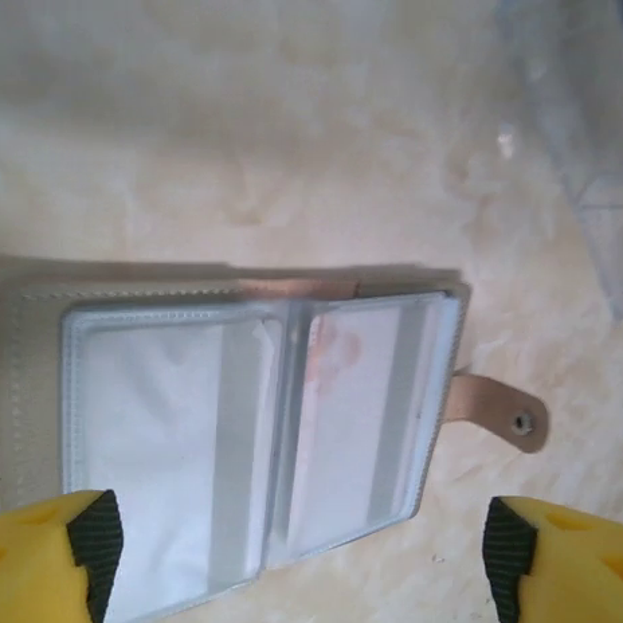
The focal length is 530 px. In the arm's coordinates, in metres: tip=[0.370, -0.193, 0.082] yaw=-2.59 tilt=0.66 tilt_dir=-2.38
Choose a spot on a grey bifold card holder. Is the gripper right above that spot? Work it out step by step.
Grey bifold card holder: at (258, 419)
Where the gripper would land: (170, 402)
Gap right in the picture ~ 0.026 m
Gap up in the picture ~ -0.013 m
Picture right, in the arm's axes = (cos(yaw), sin(yaw)) = (cos(-2.59), sin(-2.59)) = (-0.852, -0.524)
Picture up, in the arm's axes = (-sin(yaw), cos(yaw)) = (0.524, -0.852)
Move = gap right * picture right + gap up * picture up = 0.026 * (-0.852, -0.524) + (-0.013) * (0.524, -0.852) = (-0.029, -0.003) m
New position = tip + move = (0.370, -0.193) + (-0.029, -0.003) = (0.341, -0.196) m
Length of the move = sqrt((-0.029)**2 + (-0.003)**2) = 0.029 m
Lined up (within 0.02 m)? 0.029 >= 0.02, so no
